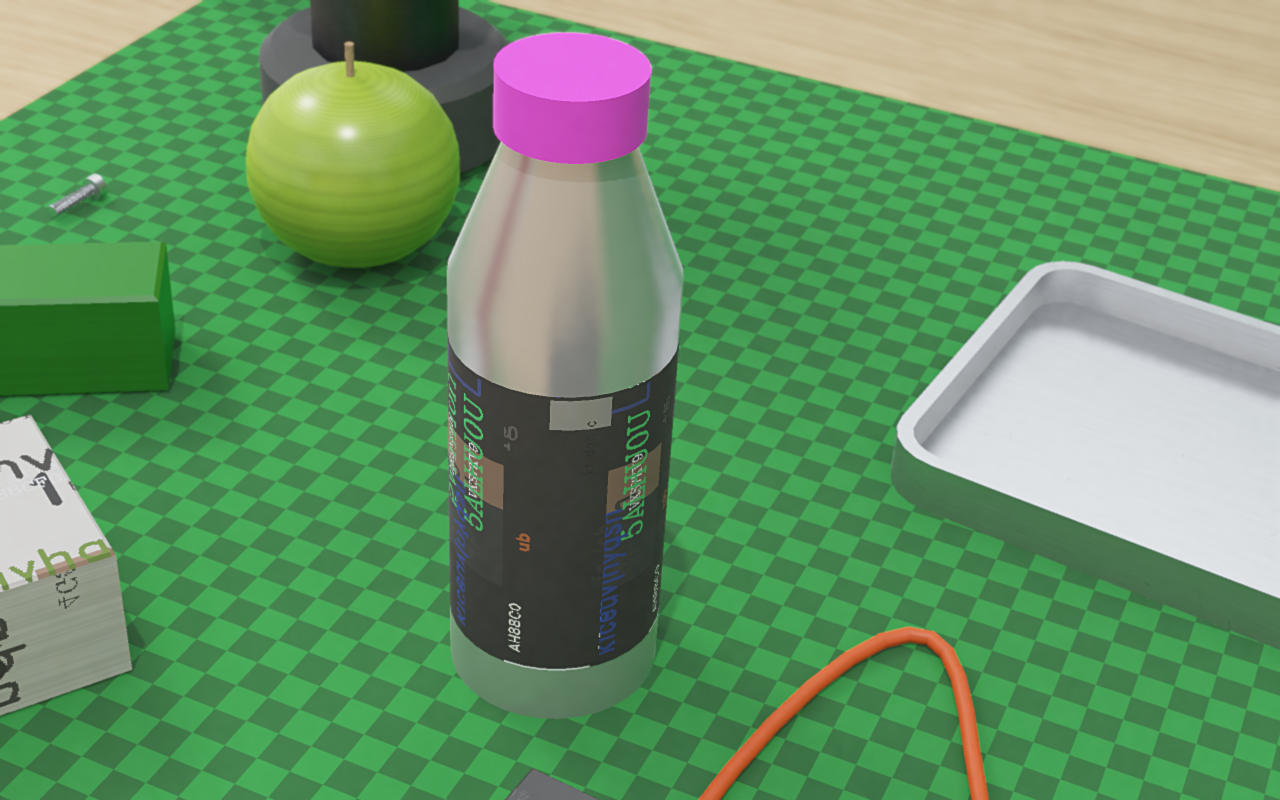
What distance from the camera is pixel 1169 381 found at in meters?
0.548

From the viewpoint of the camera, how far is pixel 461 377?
1.273ft

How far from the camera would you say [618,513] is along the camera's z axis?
399 mm

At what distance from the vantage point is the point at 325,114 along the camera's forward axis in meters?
0.545

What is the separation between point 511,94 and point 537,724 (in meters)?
0.149

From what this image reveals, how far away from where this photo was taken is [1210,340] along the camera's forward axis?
0.562 m

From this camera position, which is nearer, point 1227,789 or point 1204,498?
point 1227,789

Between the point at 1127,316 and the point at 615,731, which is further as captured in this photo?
the point at 1127,316

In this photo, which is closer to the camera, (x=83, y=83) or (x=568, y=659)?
(x=568, y=659)

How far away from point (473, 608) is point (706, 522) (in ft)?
0.293

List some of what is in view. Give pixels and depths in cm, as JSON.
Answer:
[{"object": "bolt", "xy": [88, 190], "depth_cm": 60.2}]

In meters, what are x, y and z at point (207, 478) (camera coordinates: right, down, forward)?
(-0.113, 0.020, 0.493)

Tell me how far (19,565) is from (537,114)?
0.509 ft

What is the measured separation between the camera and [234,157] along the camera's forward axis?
63.5cm

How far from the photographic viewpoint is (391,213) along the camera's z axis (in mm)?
551

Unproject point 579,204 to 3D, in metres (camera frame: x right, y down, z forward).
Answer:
(-0.012, -0.037, 0.362)

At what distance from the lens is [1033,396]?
53.8 cm

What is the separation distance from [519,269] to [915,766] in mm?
147
